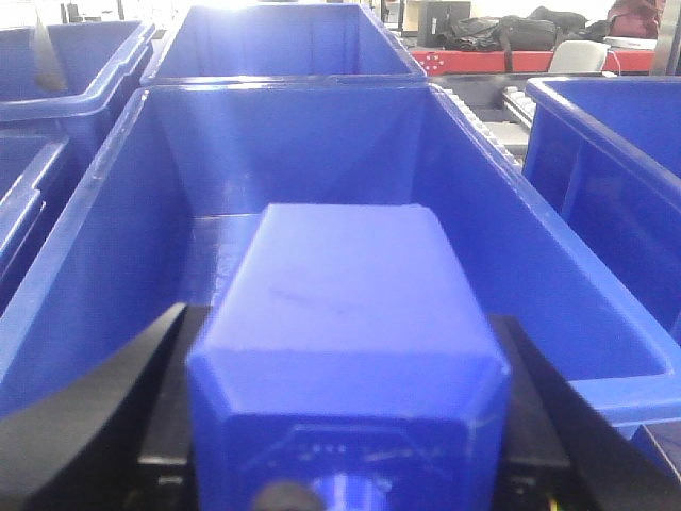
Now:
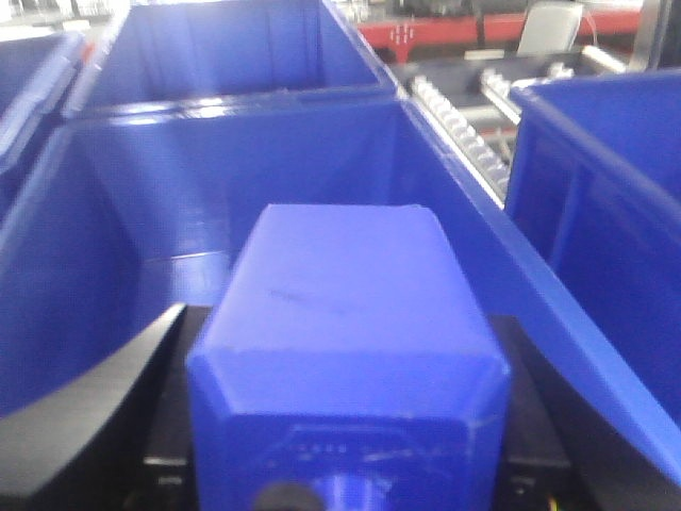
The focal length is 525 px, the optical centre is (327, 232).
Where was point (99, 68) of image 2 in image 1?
[168, 46]
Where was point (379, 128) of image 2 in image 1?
[408, 110]
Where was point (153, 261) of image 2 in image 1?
[202, 218]
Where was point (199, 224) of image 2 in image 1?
[245, 187]
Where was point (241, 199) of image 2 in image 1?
[282, 167]
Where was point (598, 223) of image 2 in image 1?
[598, 192]
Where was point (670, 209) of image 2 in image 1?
[657, 170]
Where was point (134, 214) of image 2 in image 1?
[190, 173]
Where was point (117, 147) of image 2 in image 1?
[183, 111]
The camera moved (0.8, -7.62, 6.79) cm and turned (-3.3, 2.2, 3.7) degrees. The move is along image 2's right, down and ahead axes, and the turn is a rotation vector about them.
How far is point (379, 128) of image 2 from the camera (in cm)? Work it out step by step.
Match in image 1: (408, 110)
Lens distortion: small
With the camera's turn undone = (408, 110) rotated by (3.3, -2.2, -3.7) degrees = (379, 74)
Parallax in y = 74 - 128 = -54 px
Pixels from centre = 74 - 232 = -158 px
Depth = (focal length * move down - pixels from centre * move ahead) / parallax = (525 * (-7.62) - (-158) * 6.79) / (-54) = (-4000.5 - (-1072.82)) / (-54) = -2927.68 / (-54) = 54.2 cm
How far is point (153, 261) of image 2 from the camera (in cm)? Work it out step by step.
Match in image 1: (202, 218)
Lens distortion: small
With the camera's turn undone = (202, 218) rotated by (3.3, -2.2, -3.7) degrees = (178, 196)
Parallax in y = 196 - 261 = -65 px
Pixels from centre = 196 - 232 = -36 px
Depth = (focal length * move down - pixels from centre * move ahead) / parallax = (525 * (-7.62) - (-36) * 6.79) / (-65) = (-4000.5 - (-244.44)) / (-65) = -3756.06 / (-65) = 57.8 cm
